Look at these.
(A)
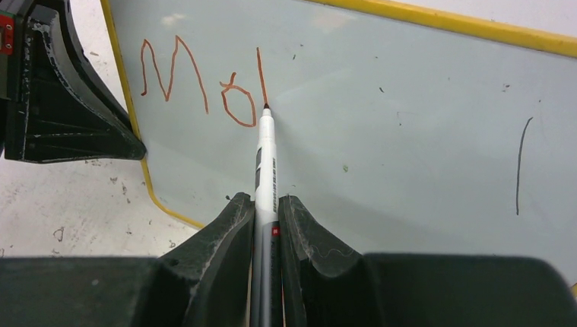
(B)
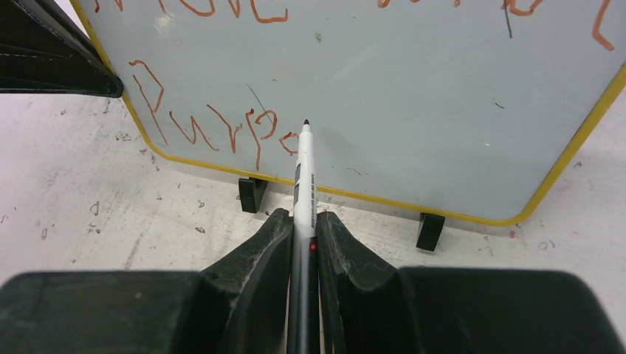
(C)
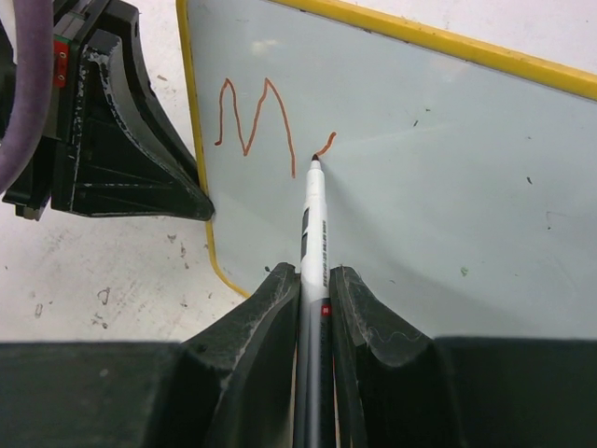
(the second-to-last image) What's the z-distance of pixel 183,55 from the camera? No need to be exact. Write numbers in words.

Twenty-one centimetres

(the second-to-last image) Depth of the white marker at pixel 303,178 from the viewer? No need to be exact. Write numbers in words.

Fifteen centimetres

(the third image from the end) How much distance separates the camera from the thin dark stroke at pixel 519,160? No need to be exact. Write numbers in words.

Fifteen centimetres

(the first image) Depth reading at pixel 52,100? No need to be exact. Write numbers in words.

Nineteen centimetres

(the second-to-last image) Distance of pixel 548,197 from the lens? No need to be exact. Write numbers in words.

Twenty-three centimetres

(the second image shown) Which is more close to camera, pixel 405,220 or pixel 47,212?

Pixel 405,220

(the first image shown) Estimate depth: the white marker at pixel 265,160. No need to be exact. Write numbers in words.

Fifteen centimetres

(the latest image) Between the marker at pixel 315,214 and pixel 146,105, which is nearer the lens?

The marker at pixel 315,214

